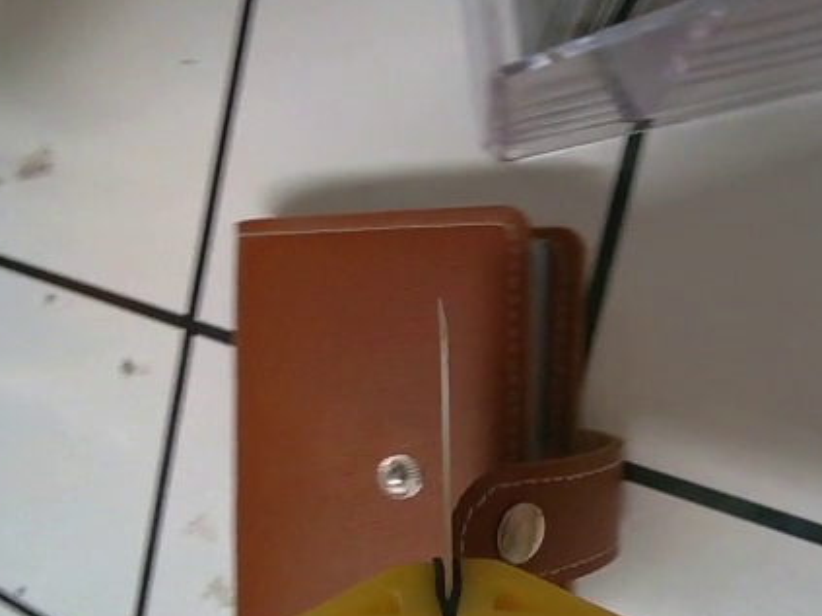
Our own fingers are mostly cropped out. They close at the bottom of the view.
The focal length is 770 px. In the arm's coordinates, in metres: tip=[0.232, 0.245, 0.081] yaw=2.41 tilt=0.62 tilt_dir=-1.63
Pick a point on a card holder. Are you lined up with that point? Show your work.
Card holder: pixel (342, 296)
Where the gripper would land if lowered vertically: (519, 551)
Gap right in the image ≈ -0.043 m
Gap up in the image ≈ 0.041 m
Image right, in the arm's axes = (cos(yaw), sin(yaw)) = (cos(2.41), sin(2.41)) = (-0.744, 0.668)
Image up, in the arm's axes = (-sin(yaw), cos(yaw)) = (-0.668, -0.744)
Move = gap right × image right + gap up × image up = -0.043 × (-0.744, 0.668) + 0.041 × (-0.668, -0.744) = (0.005, -0.059) m
Goal = tip + move = (0.232, 0.245) + (0.005, -0.059) = (0.237, 0.186) m
Length of the move = √(0.005² + (-0.059)²) = 0.059 m
Lined up (within 0.02 m)? 0.059 ≥ 0.02, so no
